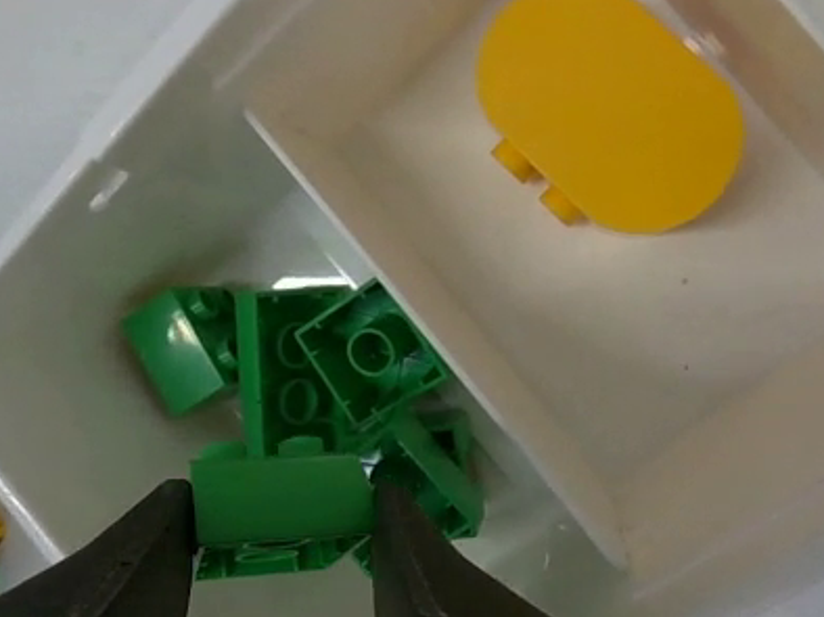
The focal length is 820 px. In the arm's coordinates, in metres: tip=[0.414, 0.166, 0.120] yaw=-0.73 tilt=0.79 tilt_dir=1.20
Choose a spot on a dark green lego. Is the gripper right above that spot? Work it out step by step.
Dark green lego: at (279, 490)
Going straight down, the gripper lands at: (281, 503)
Gap right in the picture ≈ 0.002 m
Gap up in the picture ≈ 0.004 m
Picture right, in the arm's axes = (cos(yaw), sin(yaw)) = (cos(-0.73), sin(-0.73)) = (0.745, -0.667)
Picture up, in the arm's axes = (-sin(yaw), cos(yaw)) = (0.667, 0.745)
Move = gap right × picture right + gap up × picture up = 0.002 × (0.745, -0.667) + 0.004 × (0.667, 0.745) = (0.004, 0.002) m
Target = tip + move = (0.414, 0.166) + (0.004, 0.002) = (0.418, 0.168) m
Distance to move = √(0.004² + 0.002²) = 0.004 m
Lined up (within 0.02 m)? 0.004 < 0.02, so yes
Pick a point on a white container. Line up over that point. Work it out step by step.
White container: at (38, 247)
Going straight down, the gripper lands at: (281, 503)
Gap right in the picture ≈ -0.061 m
Gap up in the picture ≈ 0.047 m
Picture right, in the arm's axes = (cos(yaw), sin(yaw)) = (cos(-0.73), sin(-0.73)) = (0.745, -0.667)
Picture up, in the arm's axes = (-sin(yaw), cos(yaw)) = (0.667, 0.745)
Move = gap right × picture right + gap up × picture up = -0.061 × (0.745, -0.667) + 0.047 × (0.667, 0.745) = (-0.014, 0.076) m
Target = tip + move = (0.414, 0.166) + (-0.014, 0.076) = (0.400, 0.242) m
Distance to move = √((-0.014)² + 0.076²) = 0.077 m
Already lined up (within 0.02 m)? 0.077 ≥ 0.02, so no
